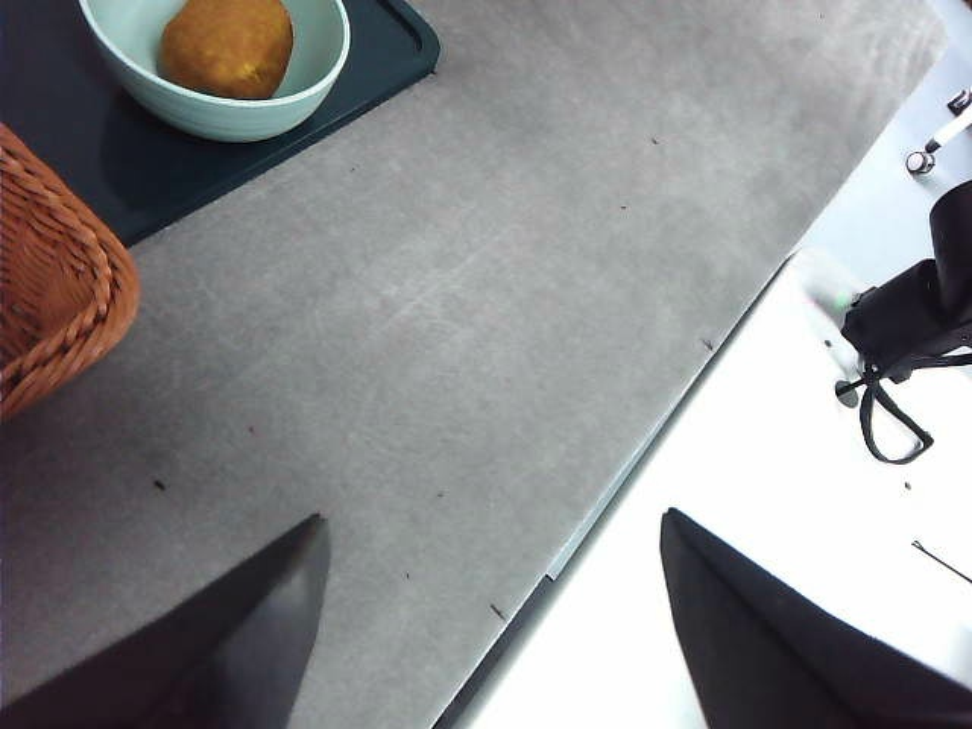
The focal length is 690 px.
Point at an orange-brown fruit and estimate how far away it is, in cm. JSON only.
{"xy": [228, 49], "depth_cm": 33.2}
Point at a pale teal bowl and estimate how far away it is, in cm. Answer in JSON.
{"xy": [126, 26], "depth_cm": 34.5}
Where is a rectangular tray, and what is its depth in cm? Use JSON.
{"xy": [143, 173], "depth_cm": 33.9}
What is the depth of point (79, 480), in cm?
27.9
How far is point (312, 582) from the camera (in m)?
0.111
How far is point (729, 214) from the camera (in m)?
0.499
